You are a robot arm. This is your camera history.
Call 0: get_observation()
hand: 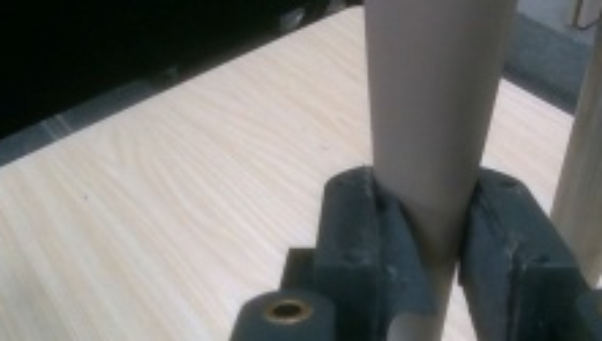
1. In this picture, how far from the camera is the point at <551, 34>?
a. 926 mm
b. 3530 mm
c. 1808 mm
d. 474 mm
c. 1808 mm
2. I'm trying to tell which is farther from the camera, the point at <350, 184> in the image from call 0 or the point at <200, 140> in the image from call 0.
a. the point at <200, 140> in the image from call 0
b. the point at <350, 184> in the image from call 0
a. the point at <200, 140> in the image from call 0
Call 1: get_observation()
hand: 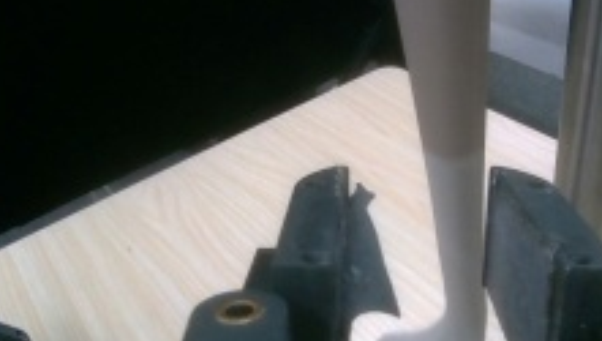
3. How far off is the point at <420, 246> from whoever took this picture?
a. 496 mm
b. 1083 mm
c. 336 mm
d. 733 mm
a. 496 mm
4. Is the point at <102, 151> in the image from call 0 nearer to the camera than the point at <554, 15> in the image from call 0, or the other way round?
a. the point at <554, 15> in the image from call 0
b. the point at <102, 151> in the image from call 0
b. the point at <102, 151> in the image from call 0
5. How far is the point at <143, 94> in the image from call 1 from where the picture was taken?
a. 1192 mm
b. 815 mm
b. 815 mm
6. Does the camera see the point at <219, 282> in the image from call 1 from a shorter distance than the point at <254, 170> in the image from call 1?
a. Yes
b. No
a. Yes
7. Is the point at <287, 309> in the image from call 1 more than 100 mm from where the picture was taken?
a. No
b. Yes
a. No
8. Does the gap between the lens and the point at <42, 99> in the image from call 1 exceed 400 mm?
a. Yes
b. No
a. Yes
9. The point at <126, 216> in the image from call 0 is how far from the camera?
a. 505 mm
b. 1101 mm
a. 505 mm
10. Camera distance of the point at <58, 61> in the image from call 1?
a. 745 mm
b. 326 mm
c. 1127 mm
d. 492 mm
a. 745 mm
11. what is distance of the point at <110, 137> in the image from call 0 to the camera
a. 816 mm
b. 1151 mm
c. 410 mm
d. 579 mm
d. 579 mm
